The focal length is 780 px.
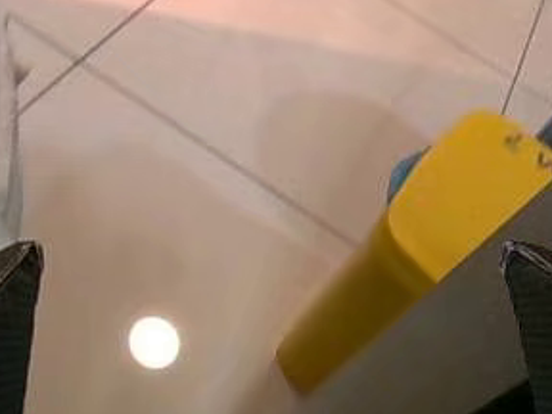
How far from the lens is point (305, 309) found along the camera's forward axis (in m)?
0.941

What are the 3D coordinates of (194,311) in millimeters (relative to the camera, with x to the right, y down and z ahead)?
(-94, 119, 891)

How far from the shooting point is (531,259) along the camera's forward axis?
0.110 meters

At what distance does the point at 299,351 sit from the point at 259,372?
0.057 meters

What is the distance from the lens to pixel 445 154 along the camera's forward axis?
0.761m

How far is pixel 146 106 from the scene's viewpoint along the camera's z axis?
1.010 m

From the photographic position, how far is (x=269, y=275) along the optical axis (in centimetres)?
94.7

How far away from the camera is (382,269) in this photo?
2.362ft

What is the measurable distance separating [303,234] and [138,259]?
0.220 m

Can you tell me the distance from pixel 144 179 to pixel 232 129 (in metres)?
0.160

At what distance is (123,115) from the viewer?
0.988 metres

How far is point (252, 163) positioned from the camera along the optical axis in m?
1.024

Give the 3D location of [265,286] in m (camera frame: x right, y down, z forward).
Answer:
(-0.014, 0.094, 0.938)

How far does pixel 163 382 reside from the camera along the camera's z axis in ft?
2.754

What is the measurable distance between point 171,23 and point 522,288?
3.478 ft

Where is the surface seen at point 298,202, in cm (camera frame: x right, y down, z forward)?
(2.8, -0.8, 101.9)
